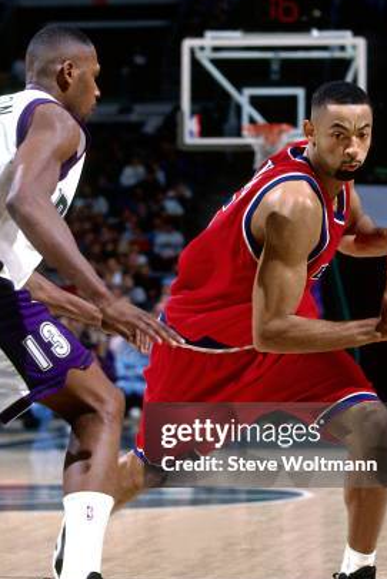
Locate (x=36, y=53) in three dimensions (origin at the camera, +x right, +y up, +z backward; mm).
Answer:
(-496, 746, -8850)

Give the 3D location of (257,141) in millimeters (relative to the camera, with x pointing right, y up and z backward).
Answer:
(578, 1330, -25228)

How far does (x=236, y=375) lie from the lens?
986 cm

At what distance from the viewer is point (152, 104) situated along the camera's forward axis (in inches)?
1549

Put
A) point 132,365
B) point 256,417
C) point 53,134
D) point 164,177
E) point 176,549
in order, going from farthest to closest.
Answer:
point 164,177 → point 132,365 → point 176,549 → point 256,417 → point 53,134

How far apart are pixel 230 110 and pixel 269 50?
343cm

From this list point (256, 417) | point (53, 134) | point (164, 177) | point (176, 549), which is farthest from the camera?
point (164, 177)

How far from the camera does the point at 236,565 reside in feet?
39.3

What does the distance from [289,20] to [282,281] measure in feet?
50.3

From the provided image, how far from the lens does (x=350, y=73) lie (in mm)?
25004

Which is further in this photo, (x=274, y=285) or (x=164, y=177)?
(x=164, y=177)

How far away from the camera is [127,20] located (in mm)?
42981

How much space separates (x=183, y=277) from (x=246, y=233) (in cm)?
59

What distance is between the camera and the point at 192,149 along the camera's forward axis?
88.4ft

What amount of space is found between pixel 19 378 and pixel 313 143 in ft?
5.92

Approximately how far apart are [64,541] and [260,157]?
1730 cm

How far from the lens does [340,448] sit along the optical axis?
21.8 meters

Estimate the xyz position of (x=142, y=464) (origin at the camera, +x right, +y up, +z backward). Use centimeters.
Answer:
(-18, -60, -967)

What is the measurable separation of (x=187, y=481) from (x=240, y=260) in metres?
8.67

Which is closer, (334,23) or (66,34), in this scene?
(66,34)

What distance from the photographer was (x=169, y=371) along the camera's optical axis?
9.89 metres

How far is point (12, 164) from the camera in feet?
27.4

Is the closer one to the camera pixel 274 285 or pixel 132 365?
pixel 274 285
